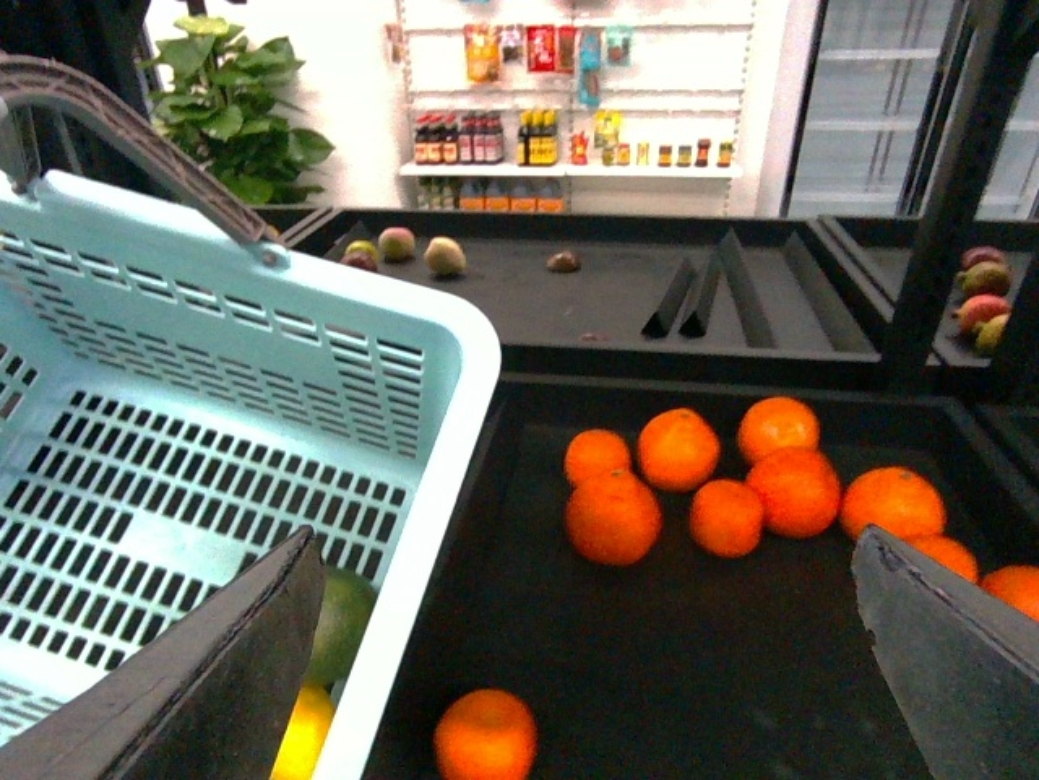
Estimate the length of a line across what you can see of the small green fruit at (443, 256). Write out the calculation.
Actual size ~ 7.6 cm
Endpoints: (424, 256), (465, 256)
Size in pixels = 465 - 424 = 41 px
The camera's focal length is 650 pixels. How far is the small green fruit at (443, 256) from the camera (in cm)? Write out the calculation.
Distance from the camera = focal length * actual size / size in pixels = 650 * 7.6 / 41 = 120.5 cm
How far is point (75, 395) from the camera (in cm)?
47.1
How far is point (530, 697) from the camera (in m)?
0.540
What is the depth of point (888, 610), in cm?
9.1
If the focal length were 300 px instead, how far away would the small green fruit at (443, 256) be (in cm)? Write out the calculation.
Distance from the camera = focal length * actual size / size in pixels = 300 * 7.6 / 41 = 55.6 cm
